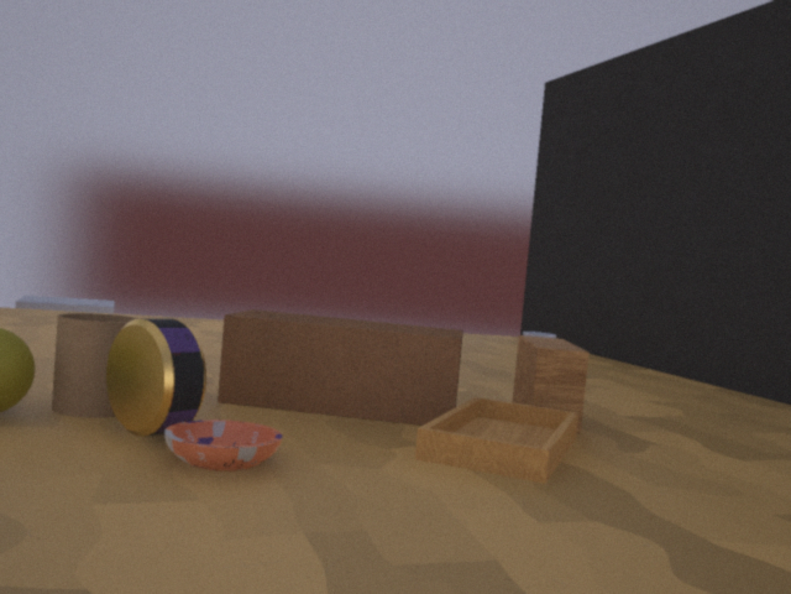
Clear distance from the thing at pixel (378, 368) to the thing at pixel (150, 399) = 10 centimeters
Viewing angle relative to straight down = 87°
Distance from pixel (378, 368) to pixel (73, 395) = 25 centimeters
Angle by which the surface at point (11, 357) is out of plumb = 26°
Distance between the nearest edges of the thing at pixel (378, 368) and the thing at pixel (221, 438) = 14 centimeters
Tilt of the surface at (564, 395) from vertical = 0°
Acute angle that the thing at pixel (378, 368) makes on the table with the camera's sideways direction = 6°
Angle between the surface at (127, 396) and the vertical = 0°
